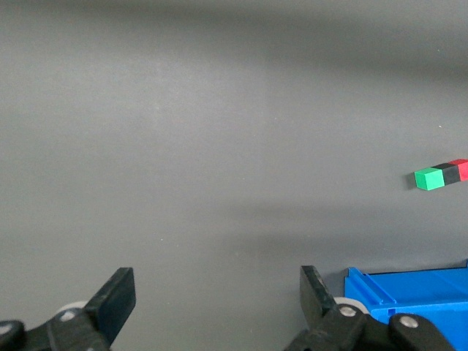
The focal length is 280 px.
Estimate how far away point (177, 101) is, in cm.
55.7
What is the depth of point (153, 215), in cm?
58.5
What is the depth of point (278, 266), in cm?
61.3
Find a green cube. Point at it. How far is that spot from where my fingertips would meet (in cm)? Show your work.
Where the fingertips would meet: pixel (218, 285), depth ≈ 16.4 cm
Green cube: pixel (429, 178), depth ≈ 56.8 cm
Ahead = object depth - fingertip depth = 56.8 - 16.4 = 40.4 cm
Right of the fingertips ≈ 40.1 cm
Down from the fingertips ≈ -6.2 cm
Distance = sqrt(ahead^2 + right^2 + down^2) = sqrt(40.4^2 + 40.1^2 + (-6.2)^2) = 57.3 cm
